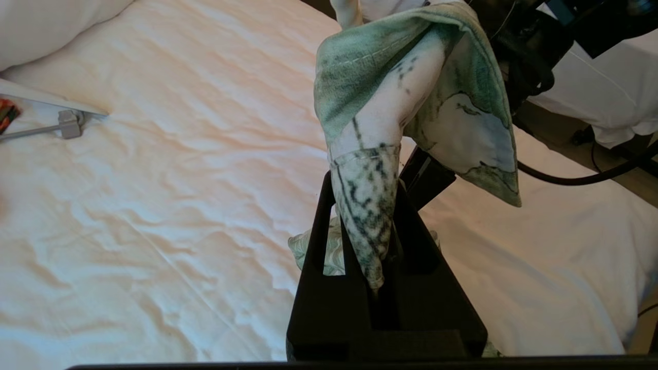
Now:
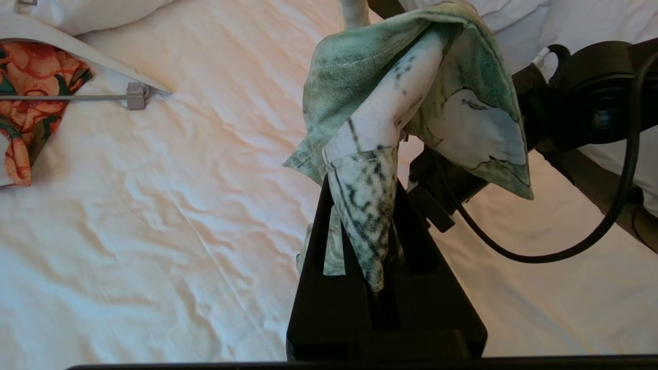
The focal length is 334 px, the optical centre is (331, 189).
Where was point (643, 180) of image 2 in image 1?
[590, 118]
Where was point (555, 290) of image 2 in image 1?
[516, 228]
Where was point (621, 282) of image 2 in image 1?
[575, 208]
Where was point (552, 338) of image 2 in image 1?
[520, 274]
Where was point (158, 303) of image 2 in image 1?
[124, 323]
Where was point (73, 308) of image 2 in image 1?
[33, 348]
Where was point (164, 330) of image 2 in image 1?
[134, 348]
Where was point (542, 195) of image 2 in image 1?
hidden
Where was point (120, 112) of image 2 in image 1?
[56, 143]
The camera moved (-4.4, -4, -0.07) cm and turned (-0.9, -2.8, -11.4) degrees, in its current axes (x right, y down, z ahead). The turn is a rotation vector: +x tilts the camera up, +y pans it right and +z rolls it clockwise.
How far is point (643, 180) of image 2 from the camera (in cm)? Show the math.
In image 1: (590, 118)
Lens distortion: small
Corrected for the turn = (590, 118) rotated by (0.9, 2.8, 11.4) degrees = (628, 166)
Shift in x = 628 - 643 = -15 px
Pixels from centre = 628 - 331 = 297 px
Depth = (focal length * move right - pixels from centre * move ahead) / shift = (334 * (-4.4) - 297 * (-0.07)) / (-15) = (-1469.6 - (-20.79)) / (-15) = -1448.81 / (-15) = 96.6 cm
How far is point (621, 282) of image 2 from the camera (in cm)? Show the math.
In image 1: (575, 208)
Lens distortion: small
Corrected for the turn = (575, 208) rotated by (0.9, 2.8, 11.4) degrees = (592, 255)
Shift in x = 592 - 621 = -29 px
Pixels from centre = 592 - 331 = 261 px
Depth = (focal length * move right - pixels from centre * move ahead) / shift = (334 * (-4.4) - 261 * (-0.07)) / (-29) = (-1469.6 - (-18.27)) / (-29) = -1451.33 / (-29) = 50.0 cm
